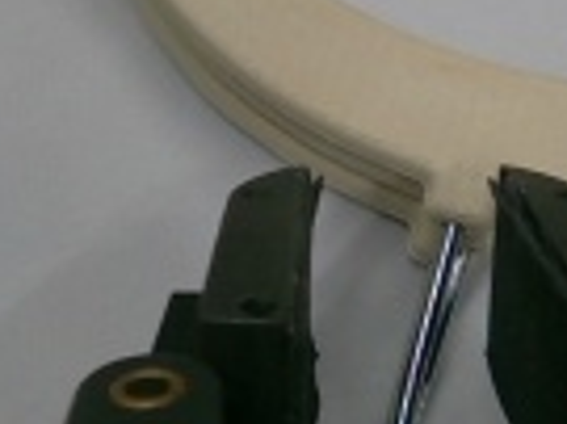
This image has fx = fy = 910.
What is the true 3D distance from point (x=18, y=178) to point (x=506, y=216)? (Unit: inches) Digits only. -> 2.9
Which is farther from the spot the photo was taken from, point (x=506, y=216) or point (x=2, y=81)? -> point (x=2, y=81)
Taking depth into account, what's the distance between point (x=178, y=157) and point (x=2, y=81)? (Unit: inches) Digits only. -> 1.2
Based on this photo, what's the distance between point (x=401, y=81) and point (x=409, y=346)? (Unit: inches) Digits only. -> 1.3
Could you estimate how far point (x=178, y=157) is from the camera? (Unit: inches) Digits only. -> 5.2
